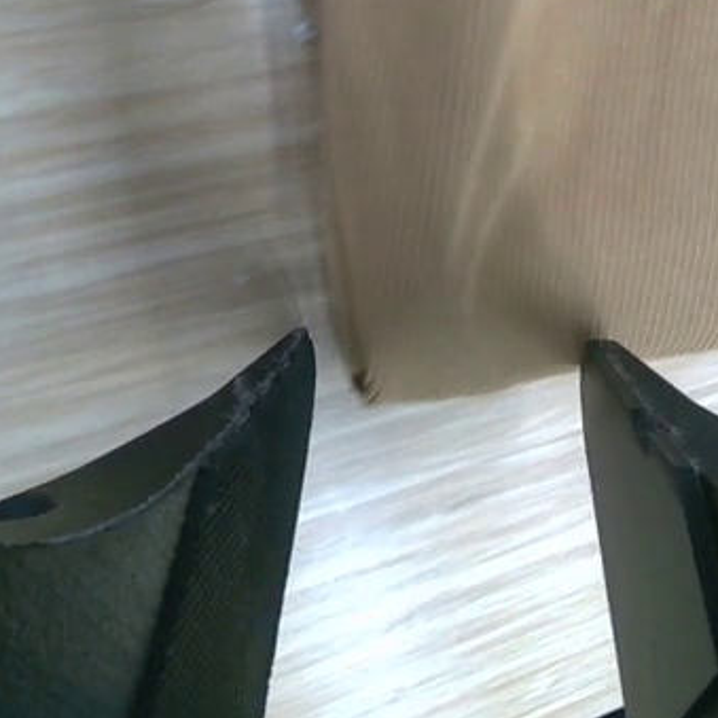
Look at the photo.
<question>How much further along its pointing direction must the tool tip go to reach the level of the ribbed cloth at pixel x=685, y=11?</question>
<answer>4.6 cm.</answer>
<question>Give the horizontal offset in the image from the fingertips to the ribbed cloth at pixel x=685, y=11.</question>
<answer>Right: 4.2 cm.</answer>
